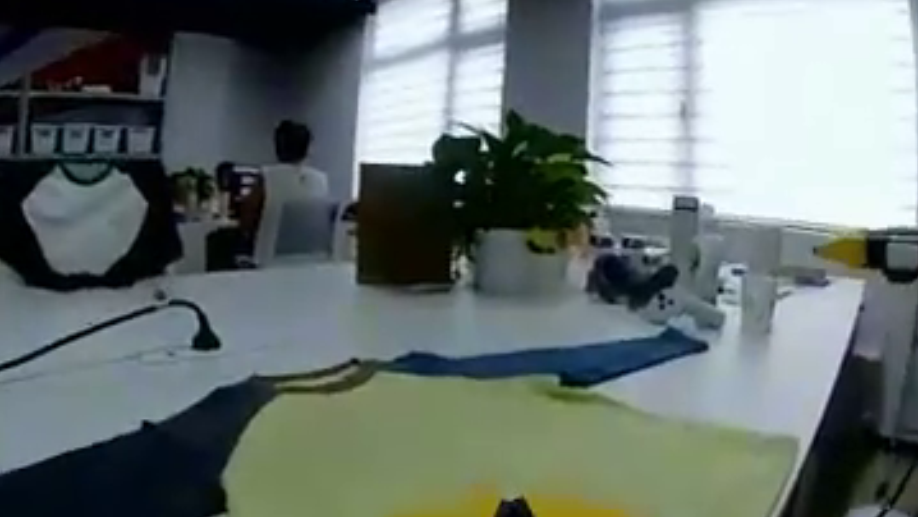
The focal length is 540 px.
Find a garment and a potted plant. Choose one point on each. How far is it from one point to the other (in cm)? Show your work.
Garment: pixel (67, 231), depth ≈ 84.1 cm
Potted plant: pixel (520, 188), depth ≈ 106.2 cm
Difference in the image plane ≈ 96.4 cm
Depth difference = 106.2 − 84.1 = 22.1 cm
Total distance = √(difference in the image plane² + depth difference²) = √(96.4² + 22.1²) = 98.9 cm
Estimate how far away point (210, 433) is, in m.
0.35
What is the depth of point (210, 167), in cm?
451.2
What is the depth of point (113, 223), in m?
0.94
